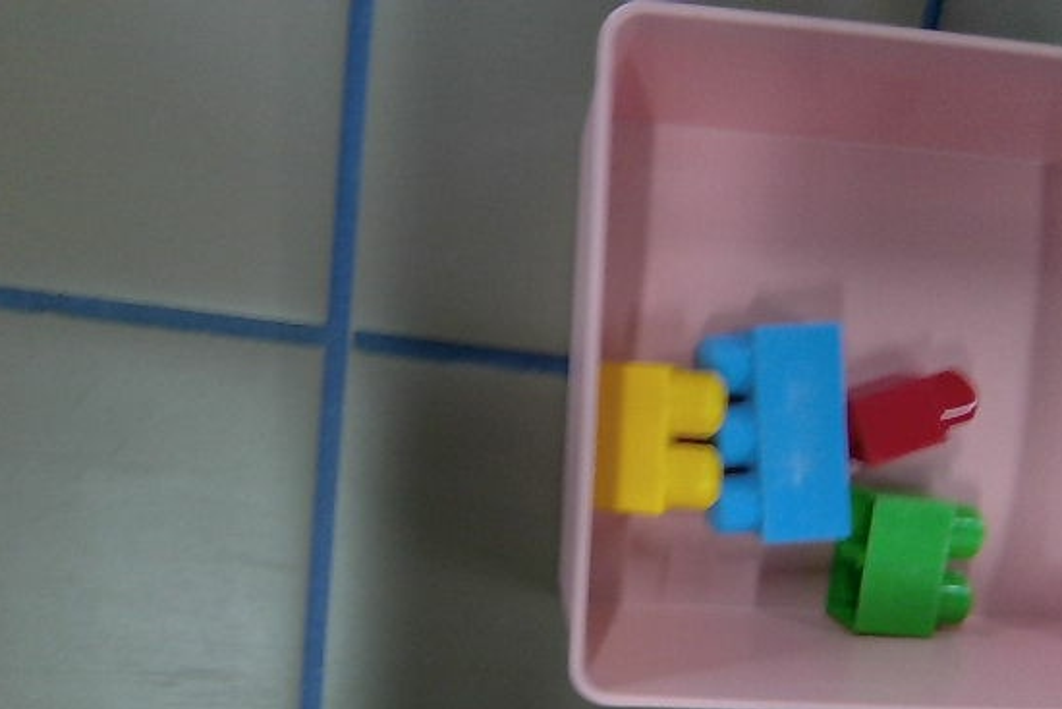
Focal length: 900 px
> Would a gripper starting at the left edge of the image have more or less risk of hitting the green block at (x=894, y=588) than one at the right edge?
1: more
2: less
2
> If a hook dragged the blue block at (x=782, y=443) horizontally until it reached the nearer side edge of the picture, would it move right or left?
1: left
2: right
2
